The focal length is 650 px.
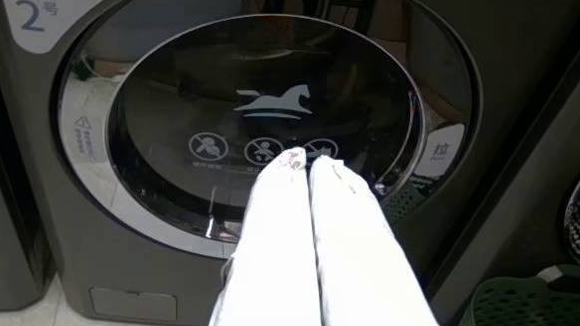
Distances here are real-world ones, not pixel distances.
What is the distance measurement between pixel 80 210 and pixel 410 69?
1.716 feet

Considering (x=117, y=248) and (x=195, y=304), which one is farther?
(x=195, y=304)

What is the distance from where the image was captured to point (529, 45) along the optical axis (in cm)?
77.4

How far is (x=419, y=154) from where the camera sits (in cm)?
90.0

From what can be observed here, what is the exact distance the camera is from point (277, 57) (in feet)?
2.507

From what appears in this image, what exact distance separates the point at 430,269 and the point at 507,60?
0.519 metres

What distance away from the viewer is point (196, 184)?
93.3cm

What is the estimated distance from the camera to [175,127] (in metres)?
0.846

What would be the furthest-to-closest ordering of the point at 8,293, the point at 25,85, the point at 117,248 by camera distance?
1. the point at 8,293
2. the point at 117,248
3. the point at 25,85

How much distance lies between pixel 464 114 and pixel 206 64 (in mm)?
334

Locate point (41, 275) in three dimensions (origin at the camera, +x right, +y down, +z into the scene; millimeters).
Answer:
(-483, 218, 1220)

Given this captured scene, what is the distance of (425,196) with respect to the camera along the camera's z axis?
976mm

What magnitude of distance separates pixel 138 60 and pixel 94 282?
1.774 feet

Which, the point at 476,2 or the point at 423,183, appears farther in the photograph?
the point at 423,183

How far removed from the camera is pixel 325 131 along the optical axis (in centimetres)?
86.9

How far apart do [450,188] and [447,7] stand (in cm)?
34.1

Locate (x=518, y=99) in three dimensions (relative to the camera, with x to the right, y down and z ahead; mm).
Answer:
(288, -78, 856)

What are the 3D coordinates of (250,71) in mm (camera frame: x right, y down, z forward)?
(-48, -107, 779)

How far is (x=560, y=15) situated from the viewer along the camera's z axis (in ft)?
2.439

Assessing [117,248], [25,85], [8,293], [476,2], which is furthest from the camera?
[8,293]

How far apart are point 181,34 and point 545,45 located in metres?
0.415

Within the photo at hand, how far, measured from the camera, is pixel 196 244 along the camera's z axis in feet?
3.342

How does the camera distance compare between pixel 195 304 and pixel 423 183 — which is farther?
pixel 195 304
